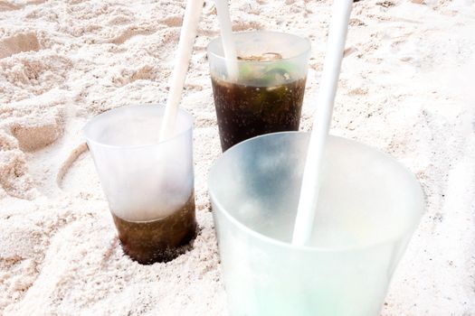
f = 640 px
What's the z-distance of the spot at 53,231 from the camera (millimeters)?
=> 476 millimeters
Say the depth of the dark liquid at cup bottom located at 256,109. Report lengths in millimeters.
=> 479 millimeters
Tell me how far into the scene the clear plastic cup located at 146,180 sits, measured from the camera. Report lengths in millimeters.
=> 429 millimeters
Which is nearer to the camera, would you say: the spot at 378,109 or the spot at 231,131?
=> the spot at 231,131
What's the z-distance of the dark cola drink located at 158,235 from the camera (millimeters)?
=> 445 millimeters
Between the spot at 53,231 and the clear plastic cup located at 146,180, how far is it (millimeters)?
=> 98 millimeters
